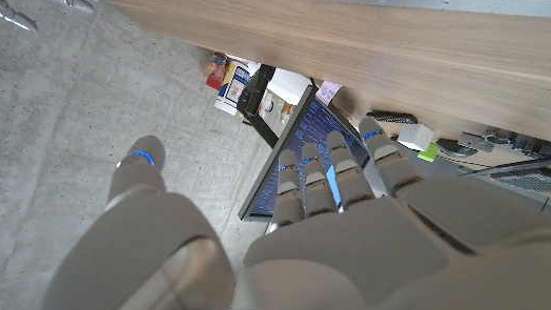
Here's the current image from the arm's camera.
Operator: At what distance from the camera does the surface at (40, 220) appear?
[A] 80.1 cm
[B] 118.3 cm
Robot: A
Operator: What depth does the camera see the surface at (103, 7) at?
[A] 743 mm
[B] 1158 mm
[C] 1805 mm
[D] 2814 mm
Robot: A
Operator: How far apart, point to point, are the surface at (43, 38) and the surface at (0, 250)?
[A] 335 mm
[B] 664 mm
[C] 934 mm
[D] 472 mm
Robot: B
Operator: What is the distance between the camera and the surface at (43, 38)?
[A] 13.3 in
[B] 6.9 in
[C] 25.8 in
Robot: C
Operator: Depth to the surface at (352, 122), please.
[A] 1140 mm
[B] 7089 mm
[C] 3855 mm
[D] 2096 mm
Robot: A
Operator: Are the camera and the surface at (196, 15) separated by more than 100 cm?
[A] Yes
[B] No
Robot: B
